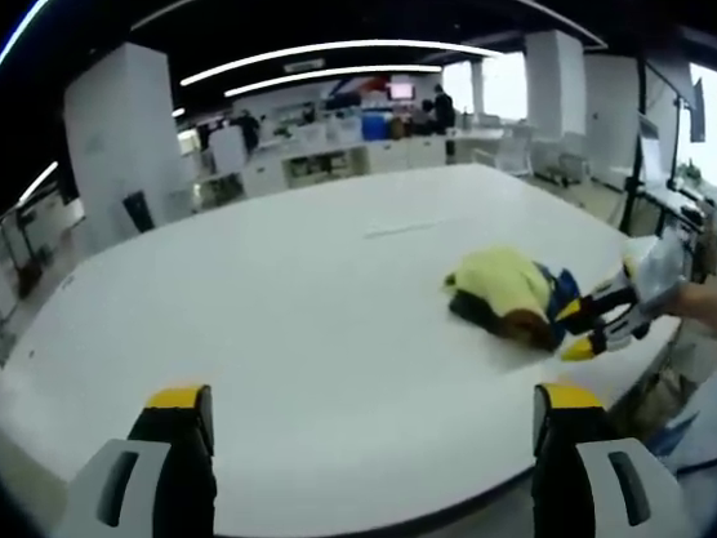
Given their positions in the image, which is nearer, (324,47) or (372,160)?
(372,160)

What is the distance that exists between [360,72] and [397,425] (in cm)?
678.5

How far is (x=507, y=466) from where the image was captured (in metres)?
0.195

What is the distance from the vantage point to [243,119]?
3757mm

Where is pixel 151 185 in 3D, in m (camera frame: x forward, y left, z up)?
(2.036, 2.055, 0.830)

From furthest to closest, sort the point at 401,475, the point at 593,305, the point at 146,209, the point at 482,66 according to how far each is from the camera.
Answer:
the point at 482,66 → the point at 146,209 → the point at 593,305 → the point at 401,475

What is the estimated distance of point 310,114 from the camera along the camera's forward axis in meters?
5.534

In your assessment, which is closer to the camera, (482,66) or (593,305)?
(593,305)

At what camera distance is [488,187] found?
2.983ft

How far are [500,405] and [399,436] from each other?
0.125 meters

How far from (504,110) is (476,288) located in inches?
238.91

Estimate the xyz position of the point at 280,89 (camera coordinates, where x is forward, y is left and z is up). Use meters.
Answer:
(5.174, 1.849, 4.152)

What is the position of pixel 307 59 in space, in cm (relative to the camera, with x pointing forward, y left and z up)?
(469.9, 118.3, 463.8)

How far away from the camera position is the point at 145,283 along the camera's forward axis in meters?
0.619

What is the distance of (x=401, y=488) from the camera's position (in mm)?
202

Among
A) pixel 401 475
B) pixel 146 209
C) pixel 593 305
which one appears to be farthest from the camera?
pixel 146 209

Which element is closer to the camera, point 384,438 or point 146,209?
point 384,438

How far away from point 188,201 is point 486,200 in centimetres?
285.0

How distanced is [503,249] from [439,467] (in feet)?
1.226

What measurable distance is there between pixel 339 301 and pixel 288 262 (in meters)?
0.198

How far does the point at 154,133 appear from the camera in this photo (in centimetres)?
201.6

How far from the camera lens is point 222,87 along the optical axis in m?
4.761

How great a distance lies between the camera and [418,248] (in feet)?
1.924
